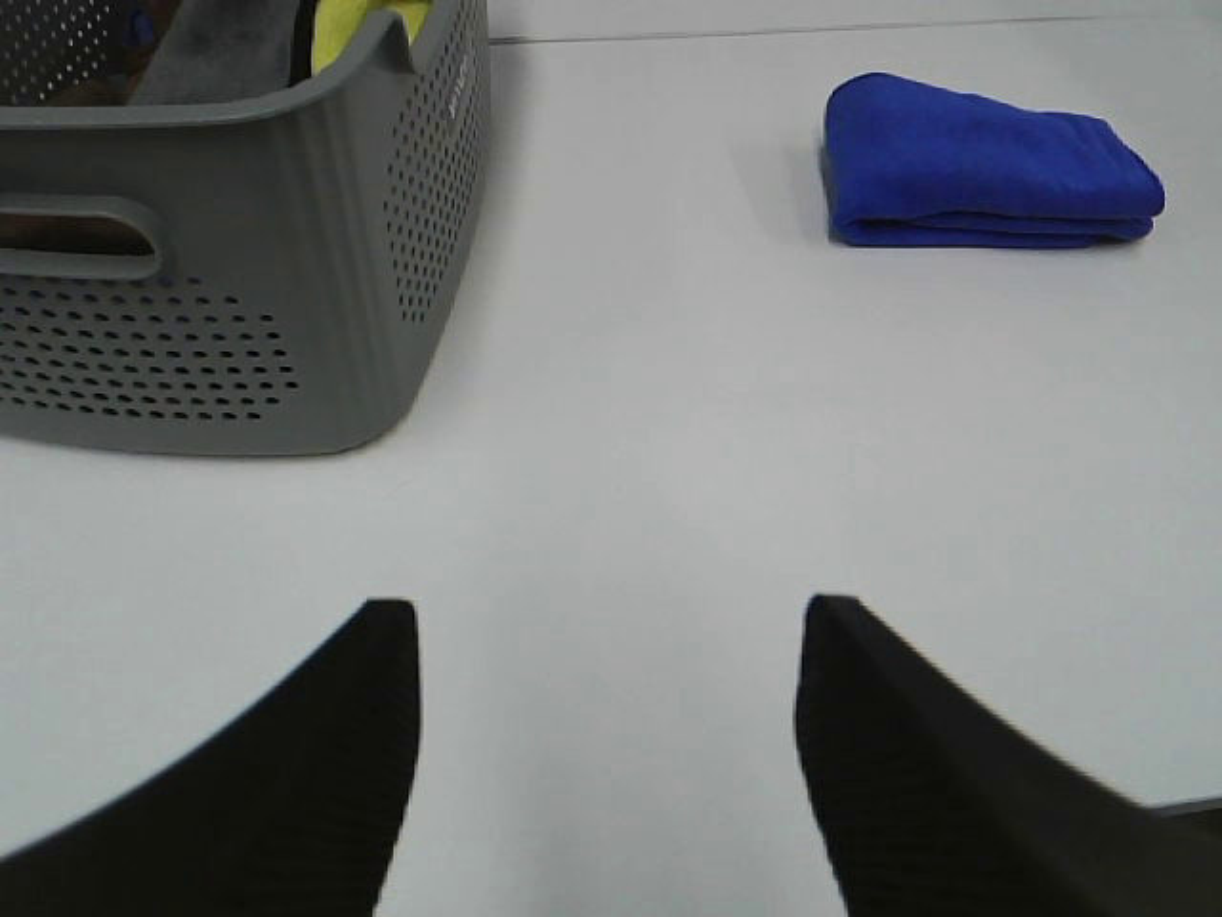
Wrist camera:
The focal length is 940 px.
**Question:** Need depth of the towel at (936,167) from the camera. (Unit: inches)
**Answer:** 20.7

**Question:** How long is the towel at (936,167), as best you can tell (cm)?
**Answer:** 17.8

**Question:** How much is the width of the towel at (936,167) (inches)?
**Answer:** 3.4

